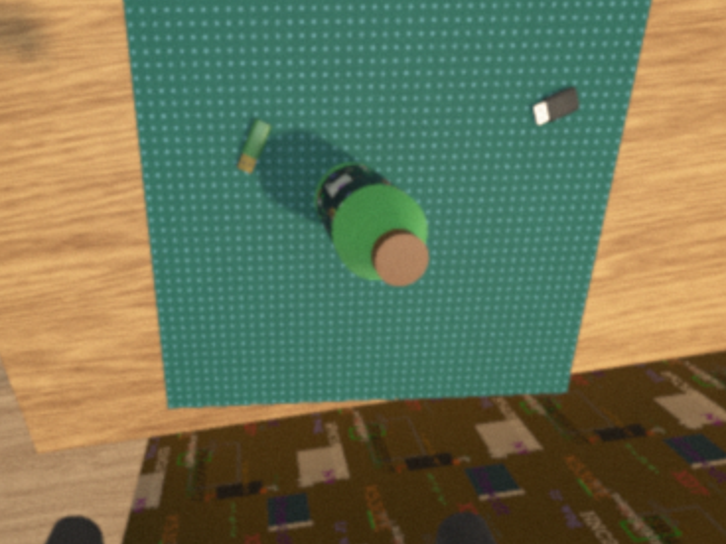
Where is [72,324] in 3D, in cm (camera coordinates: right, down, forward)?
(-25.7, 4.5, 48.6)

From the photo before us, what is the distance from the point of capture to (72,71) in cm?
43.1

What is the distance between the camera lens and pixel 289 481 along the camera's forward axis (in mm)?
847

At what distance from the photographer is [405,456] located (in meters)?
0.89

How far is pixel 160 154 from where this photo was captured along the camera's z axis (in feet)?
1.51

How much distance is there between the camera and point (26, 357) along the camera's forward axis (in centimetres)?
48.7

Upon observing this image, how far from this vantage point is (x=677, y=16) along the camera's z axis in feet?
1.67

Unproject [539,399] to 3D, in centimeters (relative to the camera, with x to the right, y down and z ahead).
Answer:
(29.0, 21.8, 102.4)

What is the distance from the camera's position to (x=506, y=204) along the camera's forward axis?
529 mm

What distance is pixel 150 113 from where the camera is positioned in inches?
17.71

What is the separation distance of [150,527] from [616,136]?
723 millimetres

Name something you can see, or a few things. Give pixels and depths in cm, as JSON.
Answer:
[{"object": "plug", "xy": [253, 144], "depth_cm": 46.3}, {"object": "bottle", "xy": [373, 223], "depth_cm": 35.8}]
